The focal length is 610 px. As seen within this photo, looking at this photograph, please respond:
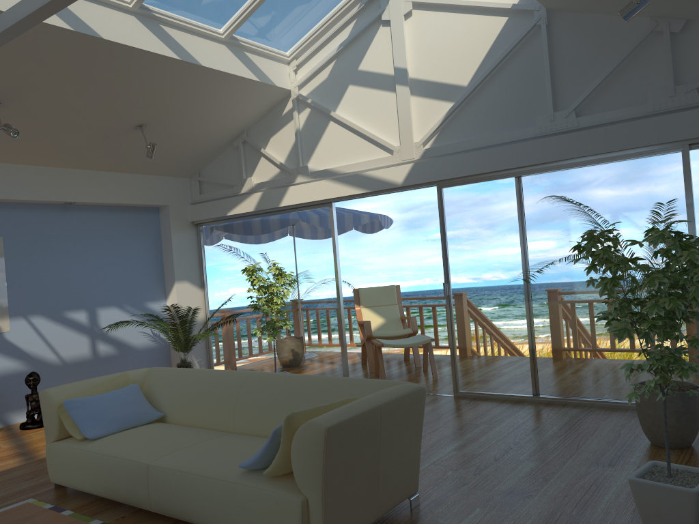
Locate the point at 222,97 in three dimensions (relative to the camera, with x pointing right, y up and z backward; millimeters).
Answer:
(-1307, 1695, -6249)

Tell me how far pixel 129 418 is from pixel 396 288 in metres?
4.66

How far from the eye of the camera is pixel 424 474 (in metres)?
3.65

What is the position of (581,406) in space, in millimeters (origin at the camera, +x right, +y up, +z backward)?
(1883, -1170, -4905)

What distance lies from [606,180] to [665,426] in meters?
2.52

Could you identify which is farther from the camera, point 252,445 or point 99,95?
point 99,95

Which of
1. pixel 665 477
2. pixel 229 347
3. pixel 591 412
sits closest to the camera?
pixel 665 477

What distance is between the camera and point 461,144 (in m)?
5.44

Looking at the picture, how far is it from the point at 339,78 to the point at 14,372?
4409 millimetres

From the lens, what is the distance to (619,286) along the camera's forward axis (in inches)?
106

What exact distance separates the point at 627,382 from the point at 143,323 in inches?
182

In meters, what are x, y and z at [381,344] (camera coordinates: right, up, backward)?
(0.35, -0.89, -6.49)

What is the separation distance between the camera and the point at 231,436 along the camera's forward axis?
3590 millimetres

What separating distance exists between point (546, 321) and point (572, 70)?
6.77 ft

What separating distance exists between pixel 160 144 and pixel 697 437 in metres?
5.65

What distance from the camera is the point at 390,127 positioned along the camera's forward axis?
5933mm

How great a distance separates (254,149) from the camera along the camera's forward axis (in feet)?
23.1

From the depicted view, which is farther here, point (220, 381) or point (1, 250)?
point (1, 250)

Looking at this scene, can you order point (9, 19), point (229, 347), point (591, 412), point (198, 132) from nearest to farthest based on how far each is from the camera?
1. point (9, 19)
2. point (591, 412)
3. point (198, 132)
4. point (229, 347)

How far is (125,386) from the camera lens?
166 inches

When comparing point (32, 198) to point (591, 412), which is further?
point (32, 198)

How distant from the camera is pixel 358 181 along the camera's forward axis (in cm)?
607

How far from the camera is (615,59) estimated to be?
470 centimetres
